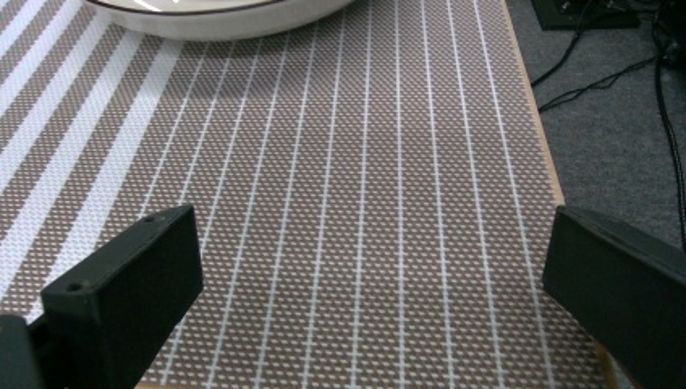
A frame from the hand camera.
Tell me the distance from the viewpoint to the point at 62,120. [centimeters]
The point at 62,120 sits about 14.8 centimeters away.
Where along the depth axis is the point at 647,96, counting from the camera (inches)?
Estimated at 39.2 inches.
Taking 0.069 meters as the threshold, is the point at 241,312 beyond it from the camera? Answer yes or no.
yes
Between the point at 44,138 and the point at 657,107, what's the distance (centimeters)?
131.8 centimeters or so.
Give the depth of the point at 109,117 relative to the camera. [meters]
The camera is 0.147 meters from the point at 109,117.
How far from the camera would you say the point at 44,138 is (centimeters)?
Approximately 14.4 centimeters.
